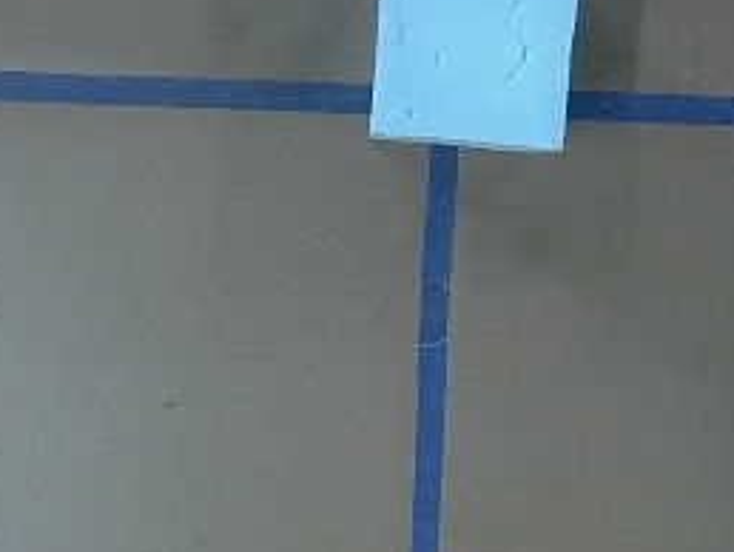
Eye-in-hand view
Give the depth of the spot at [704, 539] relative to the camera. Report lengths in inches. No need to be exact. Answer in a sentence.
From the lens, the spot at [704, 539] is about 19 inches away.

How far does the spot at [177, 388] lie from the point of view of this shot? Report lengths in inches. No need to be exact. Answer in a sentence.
From the viewpoint of this photo, the spot at [177, 388] is 18 inches away.

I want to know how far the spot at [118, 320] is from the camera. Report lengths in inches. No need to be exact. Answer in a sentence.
The estimated depth of the spot at [118, 320] from the camera is 18 inches.

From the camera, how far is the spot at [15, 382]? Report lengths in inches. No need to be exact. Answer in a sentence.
The depth of the spot at [15, 382] is 18 inches.

